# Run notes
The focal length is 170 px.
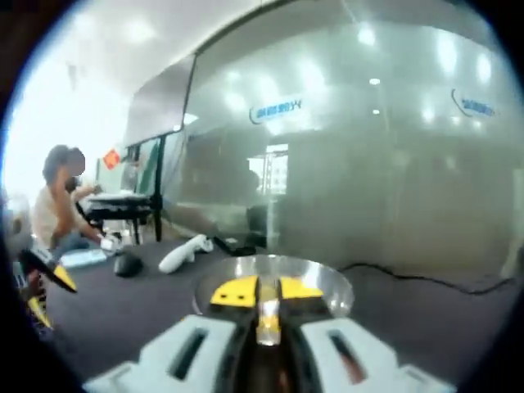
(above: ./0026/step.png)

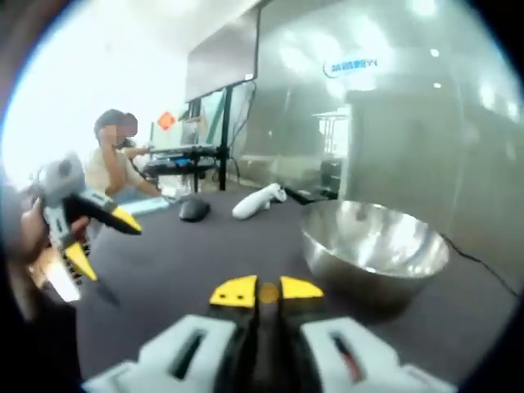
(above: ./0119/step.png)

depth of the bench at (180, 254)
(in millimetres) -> 234
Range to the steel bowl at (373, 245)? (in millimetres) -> 214
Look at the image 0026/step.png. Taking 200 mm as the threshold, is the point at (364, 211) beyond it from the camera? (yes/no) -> yes
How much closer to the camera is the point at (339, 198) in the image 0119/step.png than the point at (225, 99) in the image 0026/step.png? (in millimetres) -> 146
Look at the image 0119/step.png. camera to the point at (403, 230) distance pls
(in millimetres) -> 201
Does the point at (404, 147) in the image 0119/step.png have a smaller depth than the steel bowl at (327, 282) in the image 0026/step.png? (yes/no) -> no
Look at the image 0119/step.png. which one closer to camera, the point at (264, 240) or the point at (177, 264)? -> point at (177, 264)
